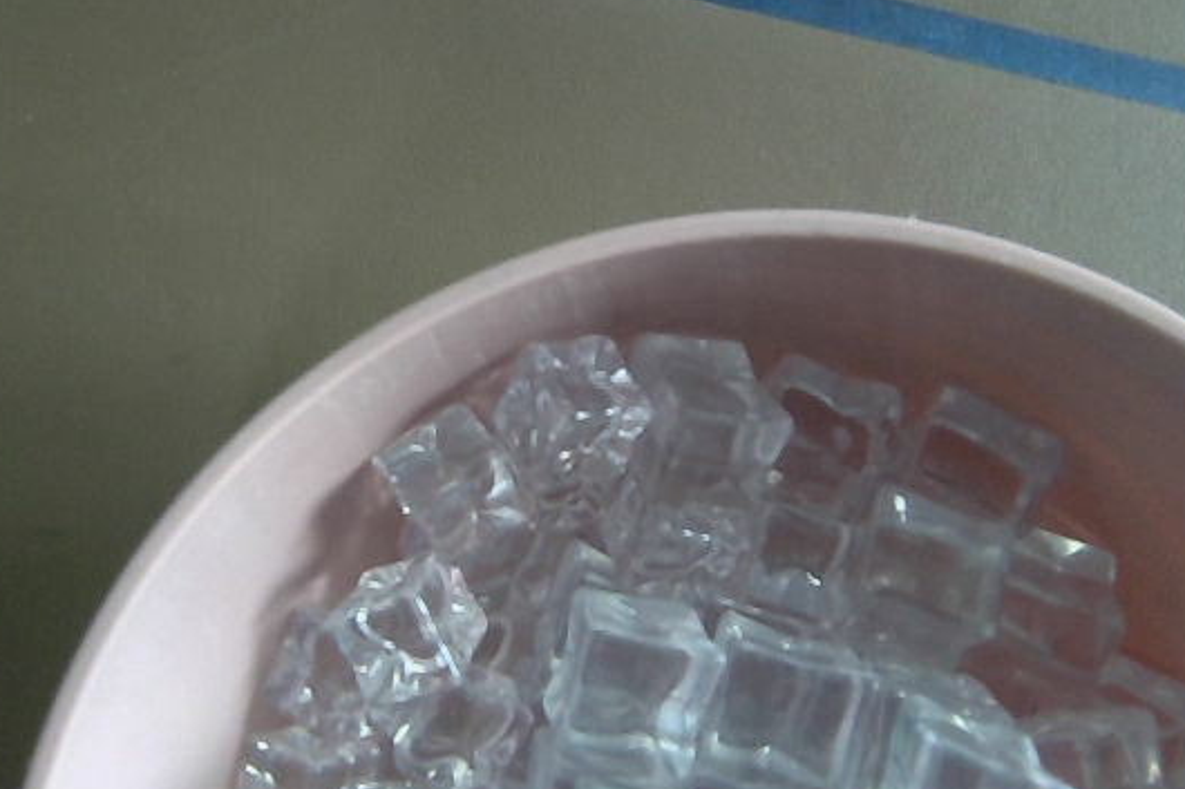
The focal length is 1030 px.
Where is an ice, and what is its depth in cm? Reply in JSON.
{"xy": [412, 624], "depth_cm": 17.7}
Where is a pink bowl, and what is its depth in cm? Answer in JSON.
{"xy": [913, 302], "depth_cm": 15.2}
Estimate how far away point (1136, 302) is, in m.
0.134
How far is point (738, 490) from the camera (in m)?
0.177
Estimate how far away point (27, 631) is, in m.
0.226
